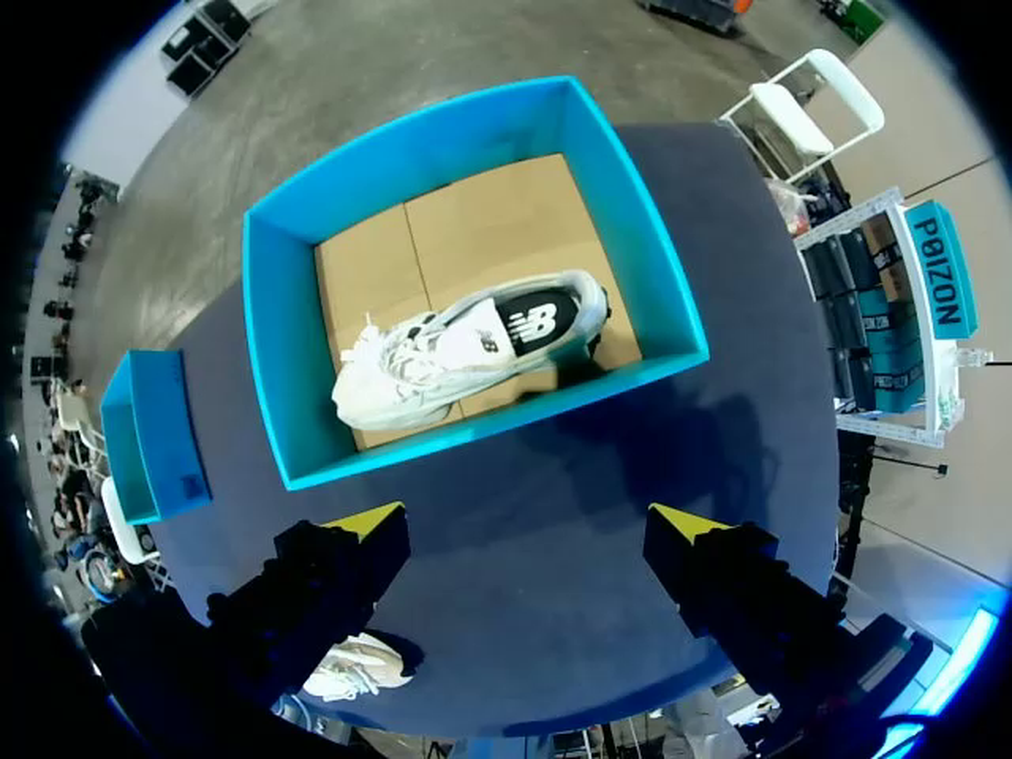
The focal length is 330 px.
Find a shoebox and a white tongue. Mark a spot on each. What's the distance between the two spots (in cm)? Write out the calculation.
Shoebox: at (419, 157), depth ≈ 28.4 cm
White tongue: at (476, 340), depth ≈ 26.3 cm
Difference in the image plane ≈ 22.6 cm
Depth difference = 28.4 - 26.3 = 2.1 cm
Total distance = √(difference in the image plane² + depth difference²) = √(22.6² + 2.1²) = 22.7 cm
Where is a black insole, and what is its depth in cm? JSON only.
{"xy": [535, 317], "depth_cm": 31.4}
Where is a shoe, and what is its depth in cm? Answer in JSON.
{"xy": [402, 378], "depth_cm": 27.5}
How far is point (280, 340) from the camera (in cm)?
27.0
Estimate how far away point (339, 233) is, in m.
0.357
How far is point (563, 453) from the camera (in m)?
0.365
